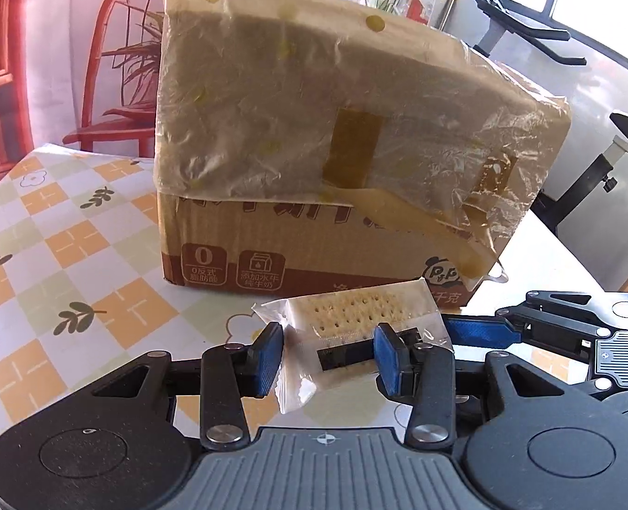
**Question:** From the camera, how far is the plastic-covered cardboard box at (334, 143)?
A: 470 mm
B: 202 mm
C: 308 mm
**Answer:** B: 202 mm

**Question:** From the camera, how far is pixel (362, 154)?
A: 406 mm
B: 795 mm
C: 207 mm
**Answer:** C: 207 mm

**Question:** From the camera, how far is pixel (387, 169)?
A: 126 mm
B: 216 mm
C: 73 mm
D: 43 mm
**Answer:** B: 216 mm

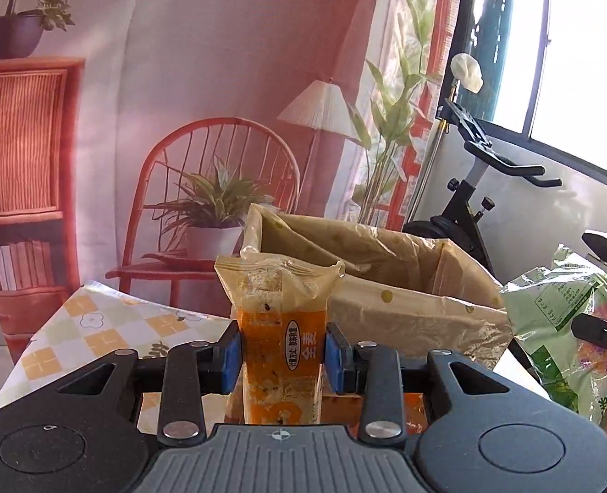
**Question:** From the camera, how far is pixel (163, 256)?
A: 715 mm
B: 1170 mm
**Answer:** A: 715 mm

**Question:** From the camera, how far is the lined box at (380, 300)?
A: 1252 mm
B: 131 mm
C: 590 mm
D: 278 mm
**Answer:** D: 278 mm

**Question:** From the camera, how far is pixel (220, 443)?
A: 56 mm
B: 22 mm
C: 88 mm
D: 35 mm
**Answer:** A: 56 mm

